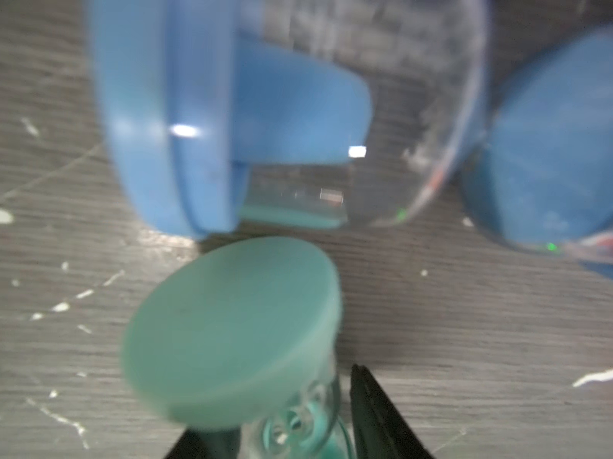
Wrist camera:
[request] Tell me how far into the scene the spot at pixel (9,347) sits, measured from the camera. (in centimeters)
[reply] Maybe 8.3 centimeters.
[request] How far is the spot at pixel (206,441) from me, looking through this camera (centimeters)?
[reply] It's about 6.2 centimeters away.
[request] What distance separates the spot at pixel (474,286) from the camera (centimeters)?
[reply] Somewhere near 8.7 centimeters.
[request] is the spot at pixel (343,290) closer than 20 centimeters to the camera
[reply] Yes
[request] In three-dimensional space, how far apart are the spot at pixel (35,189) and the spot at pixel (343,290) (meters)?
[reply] Around 0.087 meters, point to point.
